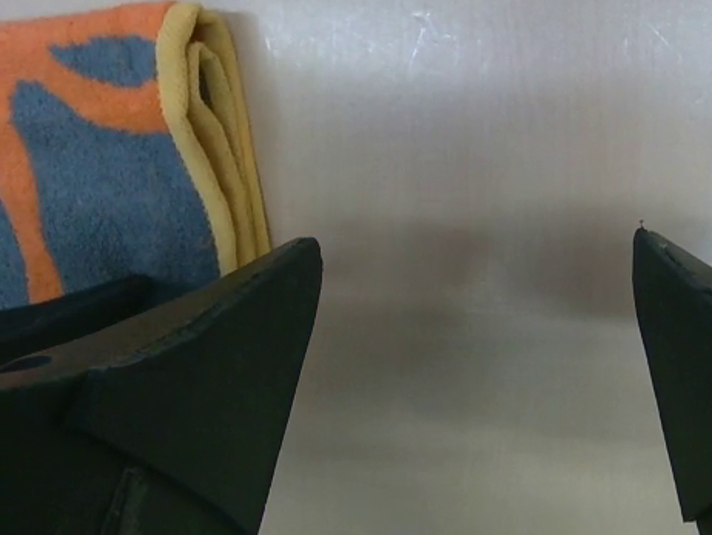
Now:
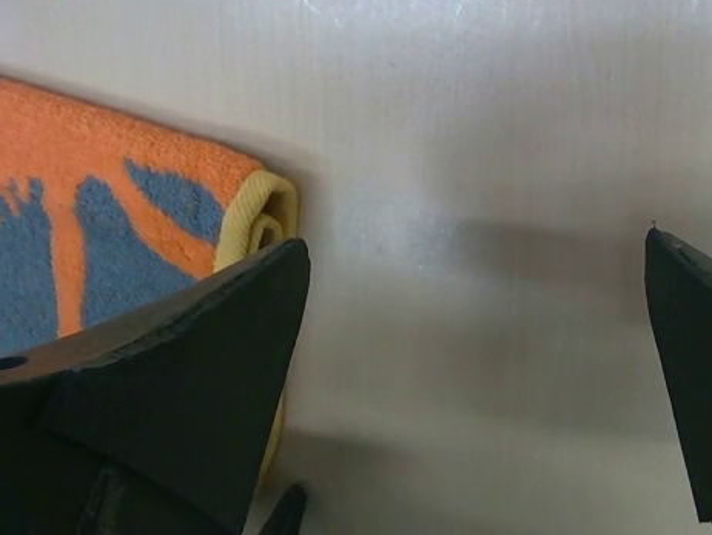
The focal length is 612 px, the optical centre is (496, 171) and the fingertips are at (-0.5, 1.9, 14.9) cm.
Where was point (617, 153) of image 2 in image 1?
[563, 177]
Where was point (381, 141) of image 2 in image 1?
[343, 174]
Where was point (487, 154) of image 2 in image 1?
[444, 184]
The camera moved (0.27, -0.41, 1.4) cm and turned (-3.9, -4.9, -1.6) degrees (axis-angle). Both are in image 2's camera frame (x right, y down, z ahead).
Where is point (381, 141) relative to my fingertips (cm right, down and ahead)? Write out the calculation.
Match in image 1: (343, 174)
Lens distortion: small
With the camera's turn undone = (343, 174) rotated by (3.9, 4.9, 1.6) degrees = (398, 129)
Parallax in x = 398 - 381 = 17 px
Pixels from centre = 398 - 496 = -98 px
Depth = (focal length * move right - pixels from centre * move ahead) / parallax = (612 * 0.27 - (-98) * 1.4) / 17 = (165.24 - (-137.2)) / 17 = 302.44 / 17 = 17.8 cm
Right of the camera = (x - centre x) * depth / focal length = (381 - 496) * 17.8 / 612 = -3.3 cm
Down from the camera = (y - centre y) * depth / focal length = (141 - 171) * 17.8 / 612 = -0.9 cm
Offset = (right, down, depth) - fingertips = (-3.3, -0.9, 17.8) - (-0.5, 1.9, 14.9) = (-2.8, -2.8, 2.9) cm
Between the fingers? no
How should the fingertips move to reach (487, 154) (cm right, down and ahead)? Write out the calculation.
Match in image 1: (444, 184)
Lens distortion: small
With the camera's turn undone = (444, 184) rotated by (3.9, 4.9, 1.6) degrees = (497, 142)
Parallax in y = 142 - 154 = -12 px
Pixels from centre = 142 - 171 = -29 px
Depth = (focal length * move down - pixels from centre * move ahead) / parallax = (612 * (-0.41) - (-29) * 1.4) / (-12) = (-250.92 - (-40.6)) / (-12) = -210.32 / (-12) = 17.5 cm
Right of the camera = (x - centre x) * depth / focal length = (487 - 496) * 17.5 / 612 = -0.3 cm
Down from the camera = (y - centre y) * depth / focal length = (154 - 171) * 17.5 / 612 = -0.5 cm
Offset = (right, down, depth) - fingertips = (-0.3, -0.5, 17.5) - (-0.5, 1.9, 14.9) = (0.2, -2.4, 2.6) cm
Between the fingers? no
